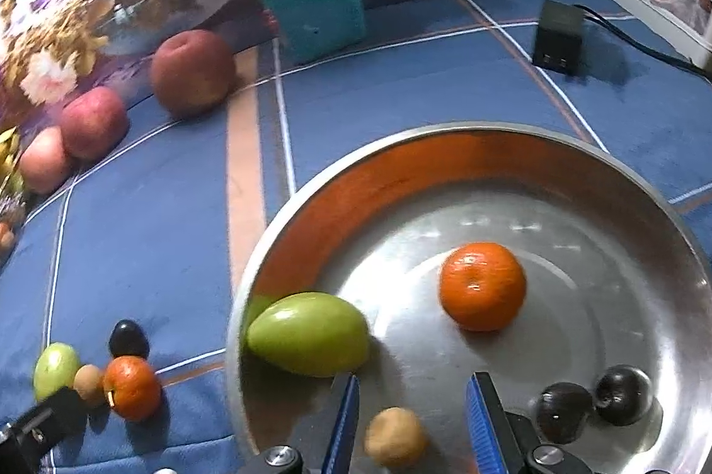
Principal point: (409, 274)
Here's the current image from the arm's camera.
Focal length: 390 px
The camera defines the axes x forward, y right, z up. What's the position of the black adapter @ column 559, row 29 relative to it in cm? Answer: (22.4, 11.1, 18.9)
